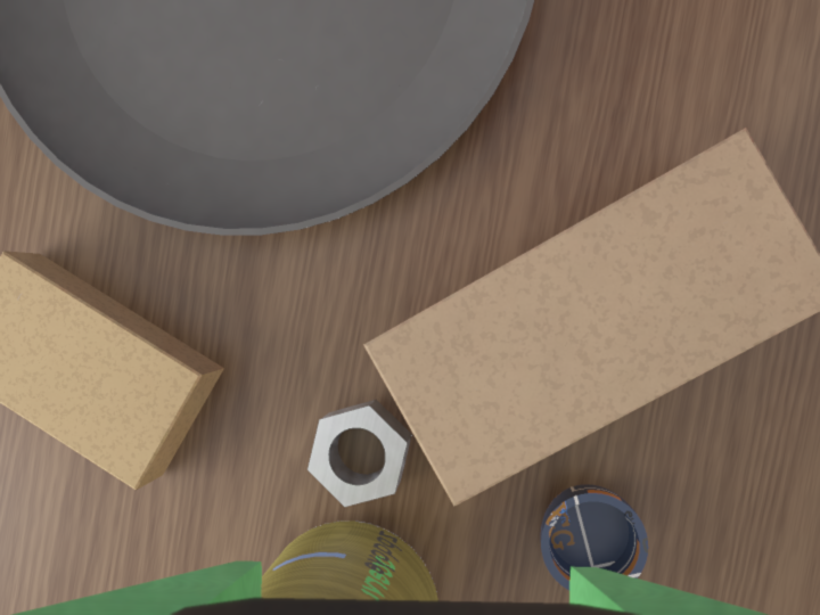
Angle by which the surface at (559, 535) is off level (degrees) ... 0
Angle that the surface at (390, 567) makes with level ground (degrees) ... 90
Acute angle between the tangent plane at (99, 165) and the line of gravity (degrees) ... 57
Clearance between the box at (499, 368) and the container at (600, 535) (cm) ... 2.5
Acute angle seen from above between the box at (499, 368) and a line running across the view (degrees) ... 30
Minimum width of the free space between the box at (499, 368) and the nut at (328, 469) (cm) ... 1.2
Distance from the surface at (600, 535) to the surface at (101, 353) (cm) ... 18.9
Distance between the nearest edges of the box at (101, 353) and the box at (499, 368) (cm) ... 6.6
